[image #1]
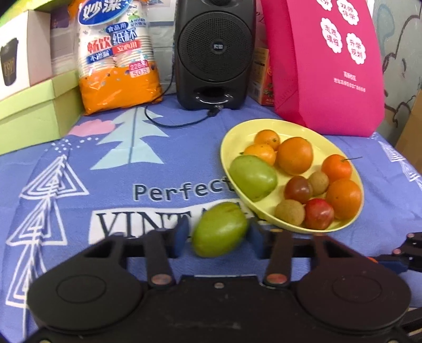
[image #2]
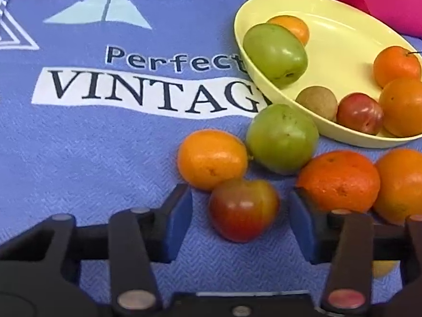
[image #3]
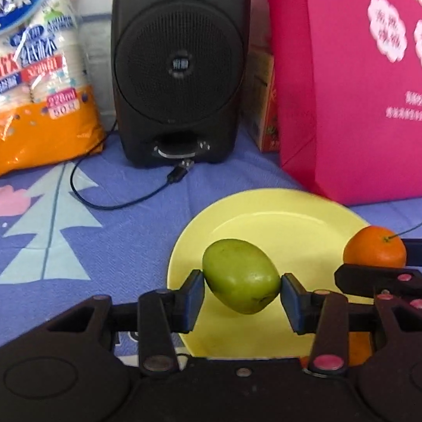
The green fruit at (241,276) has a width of 44mm.
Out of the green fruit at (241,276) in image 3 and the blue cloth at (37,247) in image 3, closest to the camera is the green fruit.
